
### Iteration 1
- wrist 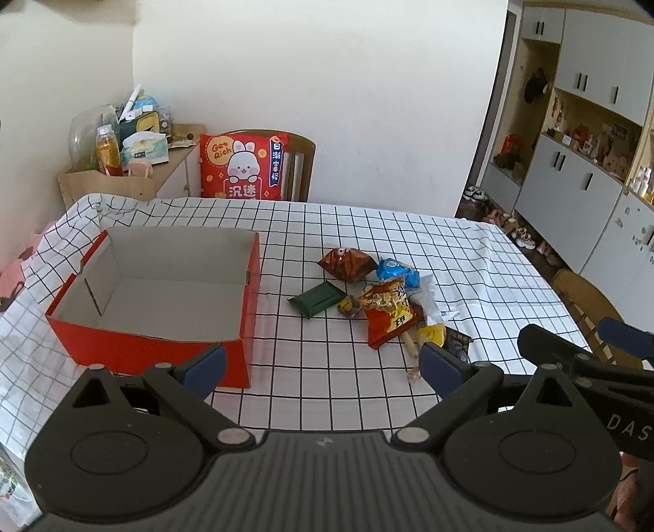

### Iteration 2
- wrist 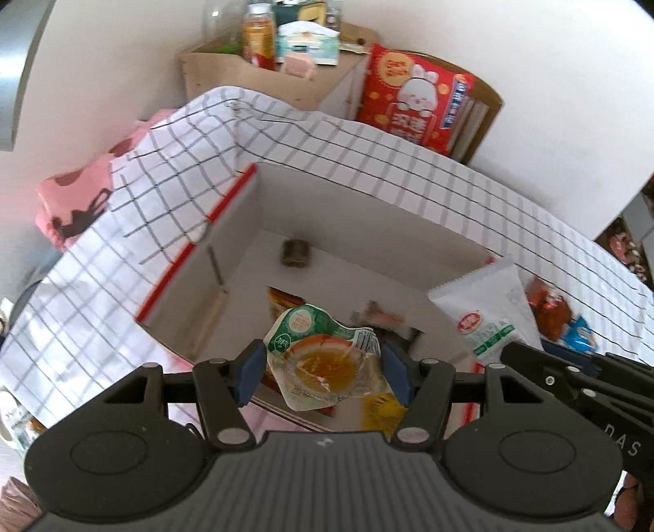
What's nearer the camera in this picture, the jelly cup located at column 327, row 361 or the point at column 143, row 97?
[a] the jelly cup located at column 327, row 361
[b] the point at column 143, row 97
a
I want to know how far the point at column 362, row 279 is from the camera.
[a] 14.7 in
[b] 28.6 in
a
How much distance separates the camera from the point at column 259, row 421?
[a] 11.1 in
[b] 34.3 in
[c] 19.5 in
a
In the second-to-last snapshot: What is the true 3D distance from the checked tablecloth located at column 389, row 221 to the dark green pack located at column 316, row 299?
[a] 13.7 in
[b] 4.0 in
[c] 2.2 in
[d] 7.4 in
a
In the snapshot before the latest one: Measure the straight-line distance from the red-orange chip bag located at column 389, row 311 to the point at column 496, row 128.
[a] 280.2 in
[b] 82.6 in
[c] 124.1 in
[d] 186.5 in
c
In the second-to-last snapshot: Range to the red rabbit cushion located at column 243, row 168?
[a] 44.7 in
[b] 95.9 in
a
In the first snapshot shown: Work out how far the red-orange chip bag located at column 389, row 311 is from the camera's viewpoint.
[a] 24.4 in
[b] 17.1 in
b
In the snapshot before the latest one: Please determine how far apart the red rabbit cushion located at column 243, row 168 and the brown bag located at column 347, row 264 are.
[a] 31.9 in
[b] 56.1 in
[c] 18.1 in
a
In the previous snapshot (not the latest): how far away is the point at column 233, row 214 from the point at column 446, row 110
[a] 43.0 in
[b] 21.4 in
a
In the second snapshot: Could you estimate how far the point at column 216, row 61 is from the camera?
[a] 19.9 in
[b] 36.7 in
a
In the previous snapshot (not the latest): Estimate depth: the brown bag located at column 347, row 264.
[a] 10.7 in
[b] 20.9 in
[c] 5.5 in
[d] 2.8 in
b
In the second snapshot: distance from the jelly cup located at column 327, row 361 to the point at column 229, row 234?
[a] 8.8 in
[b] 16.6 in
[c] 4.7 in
a
